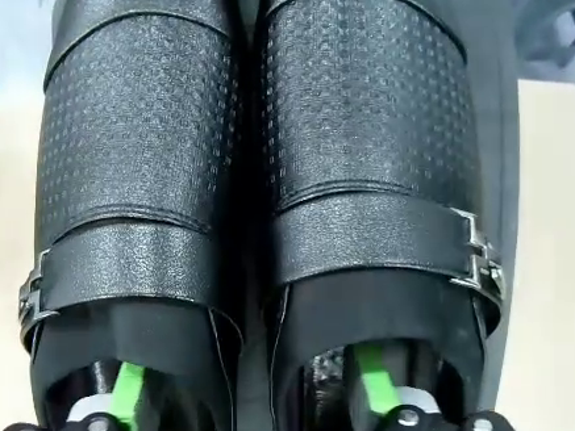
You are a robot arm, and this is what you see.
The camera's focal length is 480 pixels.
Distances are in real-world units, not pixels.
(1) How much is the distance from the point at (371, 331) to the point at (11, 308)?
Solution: 28.9cm
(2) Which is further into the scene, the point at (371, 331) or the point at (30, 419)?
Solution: the point at (30, 419)
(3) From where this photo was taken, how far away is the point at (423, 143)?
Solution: 12.3cm
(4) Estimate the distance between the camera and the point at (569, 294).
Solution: 29.6cm
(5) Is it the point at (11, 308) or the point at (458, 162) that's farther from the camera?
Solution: the point at (11, 308)
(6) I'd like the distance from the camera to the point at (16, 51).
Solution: 110.1cm
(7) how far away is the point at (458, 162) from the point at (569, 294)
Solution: 24.2cm
